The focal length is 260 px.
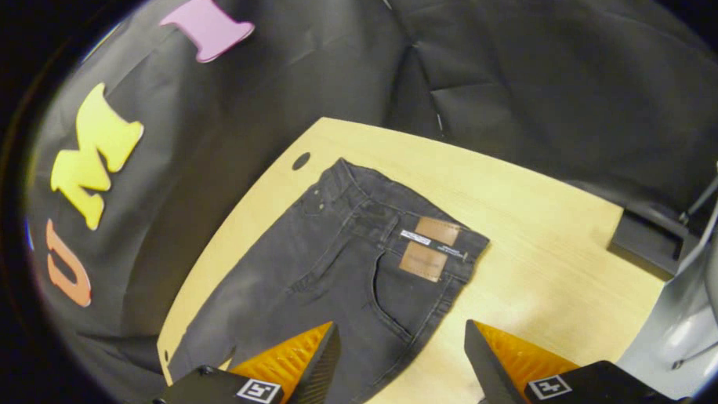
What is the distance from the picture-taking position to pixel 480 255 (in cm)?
17.8

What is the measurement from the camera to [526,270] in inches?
5.85

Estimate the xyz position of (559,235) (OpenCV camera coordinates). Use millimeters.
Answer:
(153, 26, 146)

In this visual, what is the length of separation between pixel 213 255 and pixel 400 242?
1.797 ft

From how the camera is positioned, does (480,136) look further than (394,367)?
Yes

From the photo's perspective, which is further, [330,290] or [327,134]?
[327,134]

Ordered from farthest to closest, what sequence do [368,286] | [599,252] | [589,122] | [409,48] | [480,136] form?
[480,136]
[409,48]
[589,122]
[368,286]
[599,252]

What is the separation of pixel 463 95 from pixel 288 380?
0.907 meters

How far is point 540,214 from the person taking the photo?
0.546ft

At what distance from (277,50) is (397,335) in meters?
0.706

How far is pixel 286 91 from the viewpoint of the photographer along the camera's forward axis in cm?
58.3

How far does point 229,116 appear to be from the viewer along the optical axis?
0.532m

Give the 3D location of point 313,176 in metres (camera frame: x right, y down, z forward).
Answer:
(-0.087, -0.055, 0.463)

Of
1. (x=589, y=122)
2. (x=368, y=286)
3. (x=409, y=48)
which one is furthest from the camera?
(x=409, y=48)

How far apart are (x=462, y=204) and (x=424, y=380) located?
0.177m

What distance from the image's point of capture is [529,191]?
0.185 m

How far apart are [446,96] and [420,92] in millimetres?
93

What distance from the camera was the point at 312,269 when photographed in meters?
0.263

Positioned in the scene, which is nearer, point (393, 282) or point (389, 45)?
point (393, 282)

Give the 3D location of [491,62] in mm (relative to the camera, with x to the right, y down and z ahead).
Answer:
(361, -483, 552)

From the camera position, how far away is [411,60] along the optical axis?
0.691 m

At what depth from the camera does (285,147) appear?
0.654 metres

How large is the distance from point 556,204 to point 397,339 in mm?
182
